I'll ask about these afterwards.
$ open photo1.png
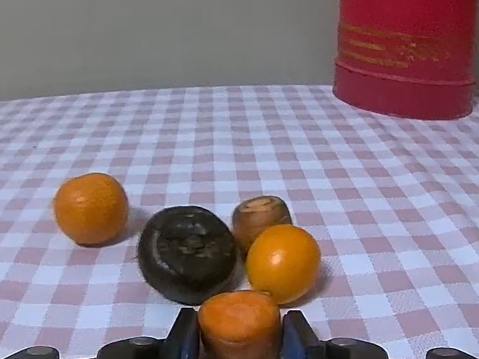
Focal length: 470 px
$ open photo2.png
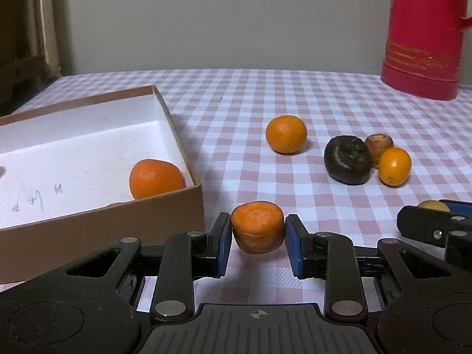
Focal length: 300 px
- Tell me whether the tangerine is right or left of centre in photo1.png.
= left
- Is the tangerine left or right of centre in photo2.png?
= right
